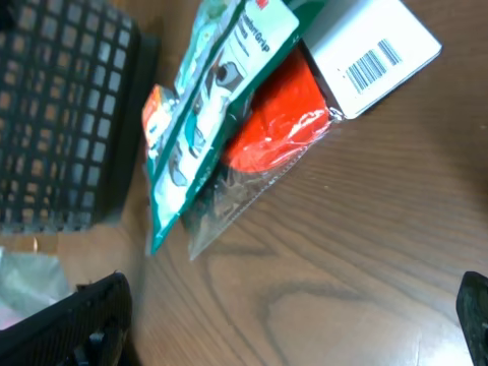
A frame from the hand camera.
* **fingertip advance needed to reach the white card at pixel (371, 45):** 15.6 centimeters
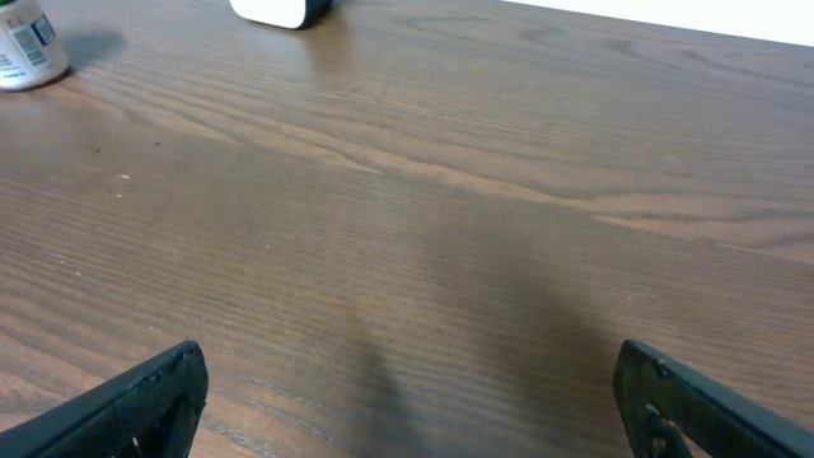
* **fingertip advance needed to reach the small jar at pixel (32, 52):** 27.8 centimeters
